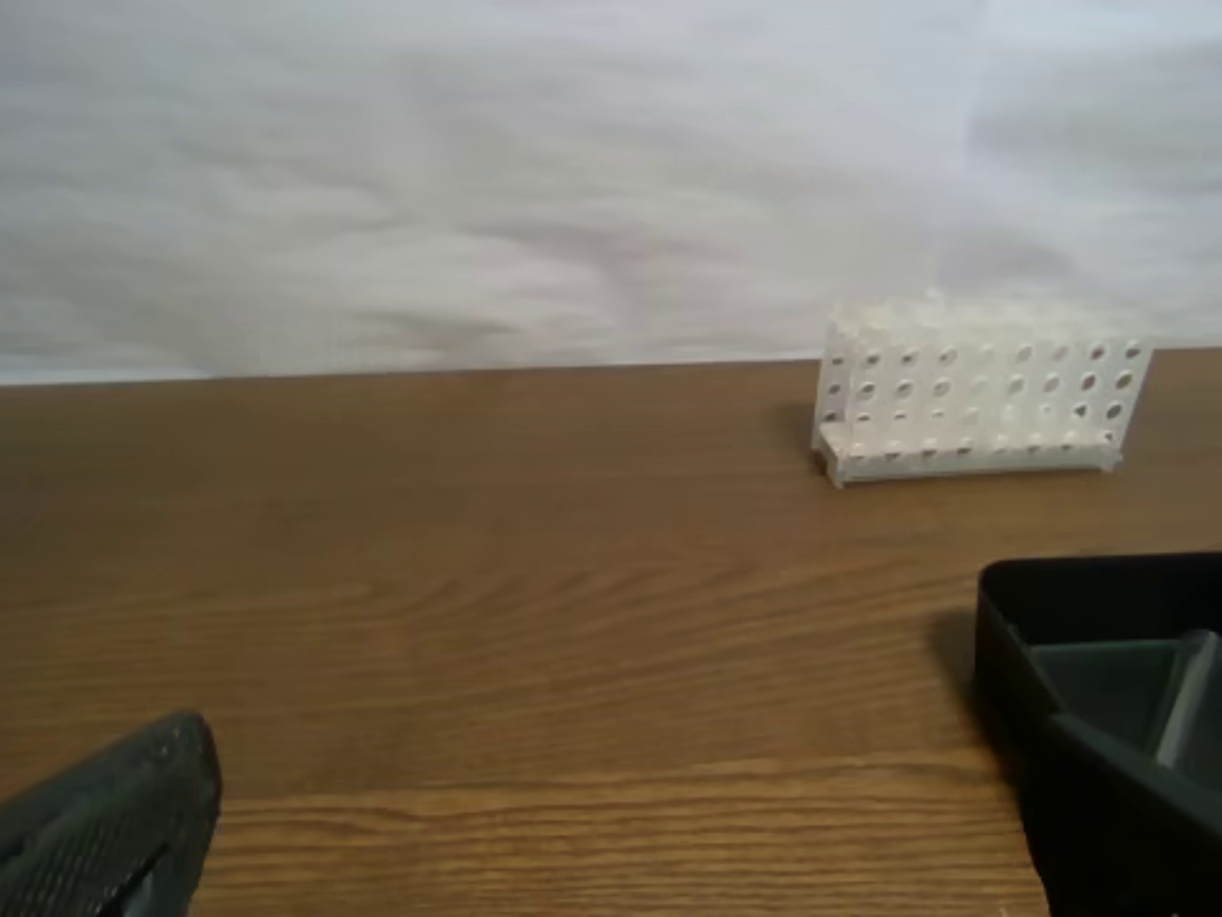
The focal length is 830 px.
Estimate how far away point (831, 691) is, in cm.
34.1
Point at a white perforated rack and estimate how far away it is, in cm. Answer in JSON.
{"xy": [963, 390], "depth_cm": 46.4}
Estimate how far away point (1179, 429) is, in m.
0.55
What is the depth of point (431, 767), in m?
0.31
